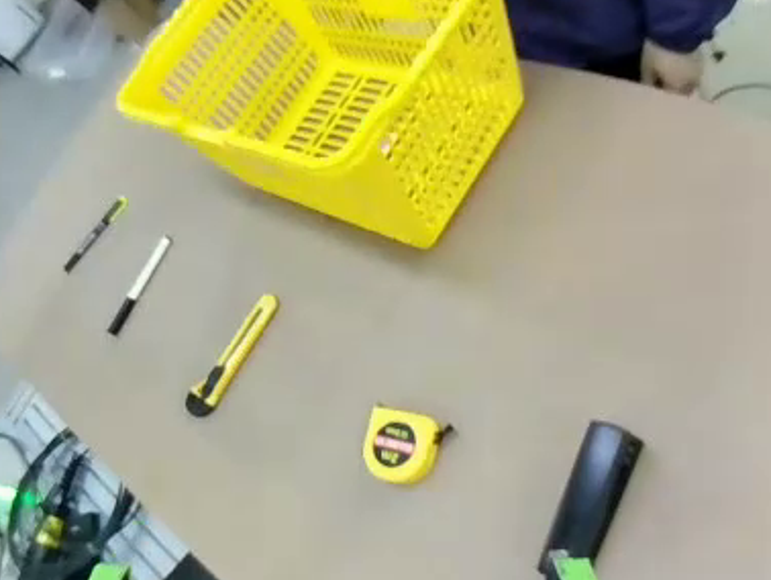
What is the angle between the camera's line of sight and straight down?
39 deg.
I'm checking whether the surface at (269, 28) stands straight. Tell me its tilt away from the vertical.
6 deg.
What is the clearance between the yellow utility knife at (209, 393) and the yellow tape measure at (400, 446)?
176 millimeters.
